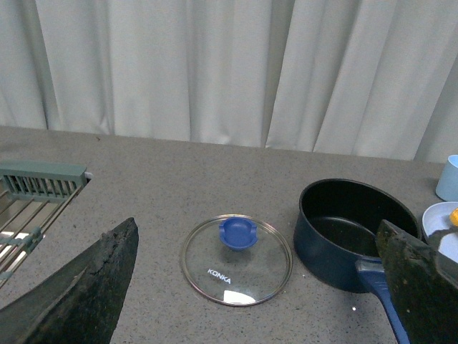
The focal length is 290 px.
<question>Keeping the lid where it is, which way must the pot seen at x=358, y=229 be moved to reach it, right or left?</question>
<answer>left</answer>
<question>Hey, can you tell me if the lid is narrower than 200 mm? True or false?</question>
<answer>true</answer>
